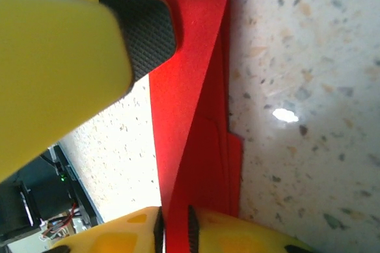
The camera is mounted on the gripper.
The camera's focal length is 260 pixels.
What is the two-direction offset between the gripper axis and the paper @ x=192, y=95 (mm)? Count right and up as positive.
[4, 47]
